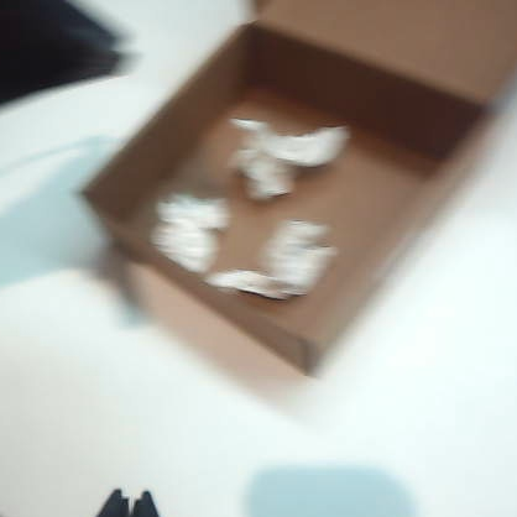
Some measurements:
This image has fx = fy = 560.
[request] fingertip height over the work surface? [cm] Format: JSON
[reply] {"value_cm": 25.5}
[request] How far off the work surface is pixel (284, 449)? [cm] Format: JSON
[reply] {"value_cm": 0.0}
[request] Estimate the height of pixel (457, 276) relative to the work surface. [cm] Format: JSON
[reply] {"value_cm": 0.0}
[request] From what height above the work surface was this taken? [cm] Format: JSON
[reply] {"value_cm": 35.1}
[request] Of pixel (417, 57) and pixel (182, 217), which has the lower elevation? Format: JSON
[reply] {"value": "pixel (182, 217)"}
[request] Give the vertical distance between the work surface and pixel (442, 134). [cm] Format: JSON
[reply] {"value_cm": 2.4}
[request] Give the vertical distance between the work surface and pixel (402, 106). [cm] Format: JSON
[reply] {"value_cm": 3.4}
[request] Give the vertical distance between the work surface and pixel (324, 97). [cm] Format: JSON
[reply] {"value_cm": 1.6}
